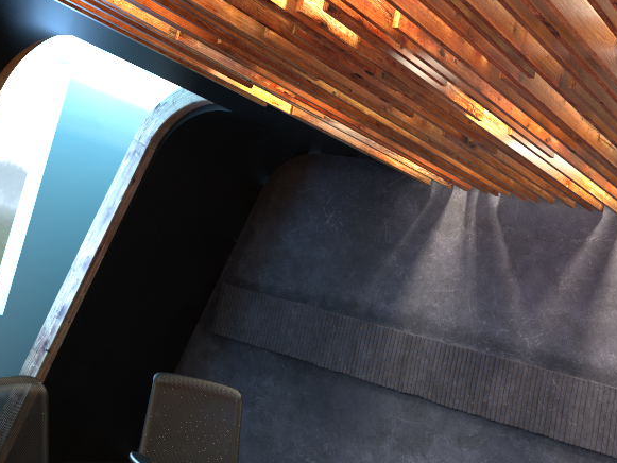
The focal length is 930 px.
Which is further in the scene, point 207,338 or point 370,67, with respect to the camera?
point 207,338

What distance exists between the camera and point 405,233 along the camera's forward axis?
7941mm

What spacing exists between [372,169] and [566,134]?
350 cm

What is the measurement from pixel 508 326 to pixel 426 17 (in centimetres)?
435

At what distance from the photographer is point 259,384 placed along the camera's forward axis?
841 cm

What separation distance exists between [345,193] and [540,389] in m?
2.22

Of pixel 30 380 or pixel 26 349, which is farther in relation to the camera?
pixel 26 349

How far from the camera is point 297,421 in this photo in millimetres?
8177

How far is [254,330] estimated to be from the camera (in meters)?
8.51

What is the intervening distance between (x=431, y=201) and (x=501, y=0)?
16.2 feet

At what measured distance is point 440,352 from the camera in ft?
25.0

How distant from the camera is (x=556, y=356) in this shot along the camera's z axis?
23.6ft

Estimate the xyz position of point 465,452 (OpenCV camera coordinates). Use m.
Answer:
(1.14, 1.59, 7.43)

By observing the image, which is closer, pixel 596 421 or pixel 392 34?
pixel 392 34

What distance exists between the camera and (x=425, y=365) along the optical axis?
7660 millimetres

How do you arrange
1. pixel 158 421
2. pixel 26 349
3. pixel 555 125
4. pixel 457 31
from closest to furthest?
pixel 457 31 < pixel 555 125 < pixel 158 421 < pixel 26 349

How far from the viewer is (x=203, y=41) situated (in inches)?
177

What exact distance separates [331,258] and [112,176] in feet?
7.29

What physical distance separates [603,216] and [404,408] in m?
2.13

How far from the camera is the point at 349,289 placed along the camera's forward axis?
8120 mm

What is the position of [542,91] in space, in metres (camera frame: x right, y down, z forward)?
(1.03, -0.61, 4.16)

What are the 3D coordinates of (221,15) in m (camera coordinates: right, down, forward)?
(-0.37, -0.93, 3.95)

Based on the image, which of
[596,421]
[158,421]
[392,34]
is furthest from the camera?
[596,421]
